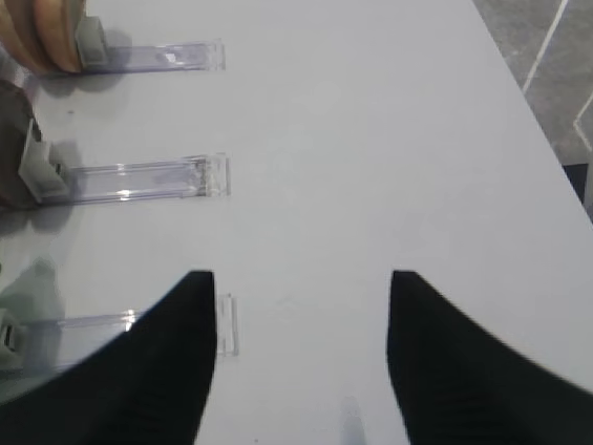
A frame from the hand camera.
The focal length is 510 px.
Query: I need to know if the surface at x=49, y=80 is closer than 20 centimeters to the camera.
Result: nope
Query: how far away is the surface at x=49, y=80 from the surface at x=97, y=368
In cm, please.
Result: 46.5 centimeters
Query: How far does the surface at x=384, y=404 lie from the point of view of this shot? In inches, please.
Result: 12.6 inches
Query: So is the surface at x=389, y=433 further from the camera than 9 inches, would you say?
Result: yep
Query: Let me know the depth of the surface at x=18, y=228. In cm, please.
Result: 38.5 centimeters
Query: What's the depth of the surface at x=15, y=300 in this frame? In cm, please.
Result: 35.3 centimeters
